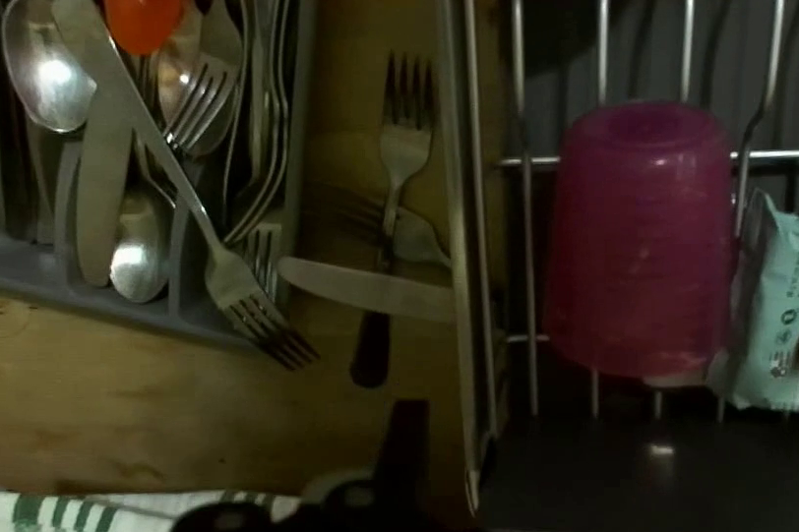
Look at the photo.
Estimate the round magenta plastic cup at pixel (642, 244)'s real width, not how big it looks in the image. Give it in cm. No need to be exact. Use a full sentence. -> The estimated width of the round magenta plastic cup at pixel (642, 244) is 7cm.
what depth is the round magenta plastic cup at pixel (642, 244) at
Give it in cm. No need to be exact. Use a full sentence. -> Seen from the camera, the round magenta plastic cup at pixel (642, 244) lies at a depth of 24cm.
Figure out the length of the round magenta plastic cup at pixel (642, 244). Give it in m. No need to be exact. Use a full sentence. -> Tip to tip, the round magenta plastic cup at pixel (642, 244) measures about 0.10m.
